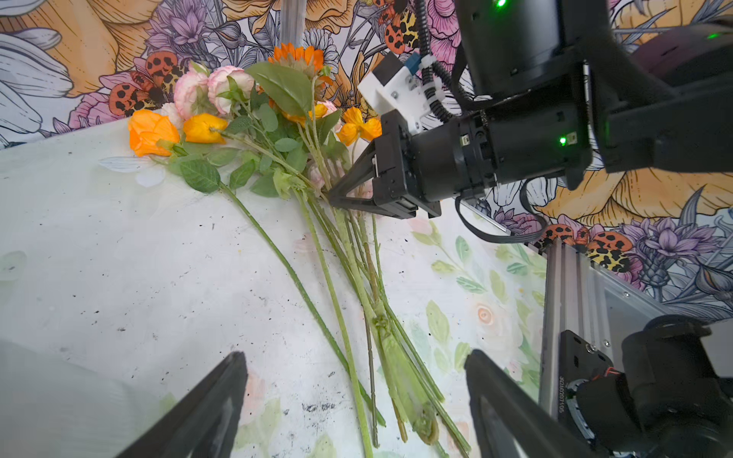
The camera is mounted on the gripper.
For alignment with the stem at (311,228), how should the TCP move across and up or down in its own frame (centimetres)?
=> 6.7 cm left, 8.6 cm down
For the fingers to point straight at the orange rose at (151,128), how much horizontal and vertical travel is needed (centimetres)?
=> 28.8 cm left, 3.5 cm up
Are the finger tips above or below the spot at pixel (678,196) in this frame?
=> below
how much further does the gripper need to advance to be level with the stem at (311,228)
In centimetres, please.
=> 26.4 cm
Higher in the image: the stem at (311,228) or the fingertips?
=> the stem at (311,228)
